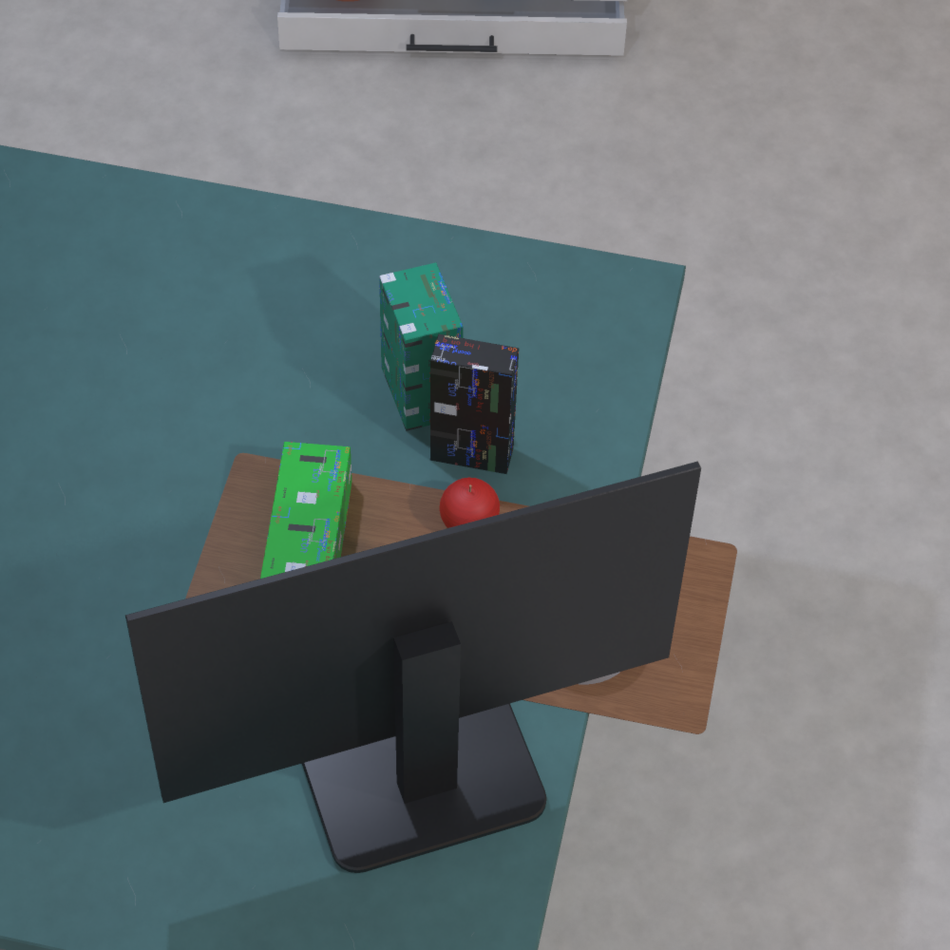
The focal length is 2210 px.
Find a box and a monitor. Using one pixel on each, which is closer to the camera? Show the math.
Box: at (413, 335), depth ≈ 234.3 cm
Monitor: at (415, 664), depth ≈ 197.7 cm
Comparison: 197.7 < 234.3
Closer: monitor
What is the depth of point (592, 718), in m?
3.103
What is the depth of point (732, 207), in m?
3.686
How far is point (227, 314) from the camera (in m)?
2.564
